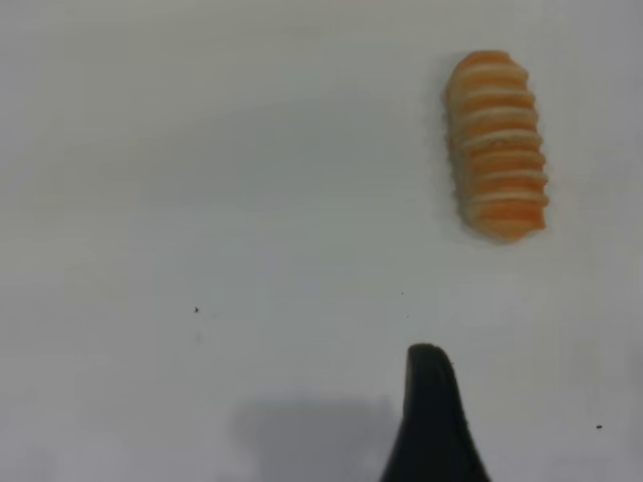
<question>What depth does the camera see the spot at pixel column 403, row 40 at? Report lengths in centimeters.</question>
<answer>51.7 cm or so.</answer>
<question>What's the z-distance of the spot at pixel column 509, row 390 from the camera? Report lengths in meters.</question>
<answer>Its depth is about 0.442 m.</answer>
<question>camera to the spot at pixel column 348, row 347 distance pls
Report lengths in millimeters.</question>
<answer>450 mm, roughly.</answer>
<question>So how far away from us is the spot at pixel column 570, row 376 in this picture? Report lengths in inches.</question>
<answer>The spot at pixel column 570, row 376 sits about 17.5 in away.</answer>
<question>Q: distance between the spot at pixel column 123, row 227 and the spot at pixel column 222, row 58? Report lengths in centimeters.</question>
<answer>Around 16.2 cm.</answer>
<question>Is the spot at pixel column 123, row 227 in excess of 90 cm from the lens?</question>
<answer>nope</answer>
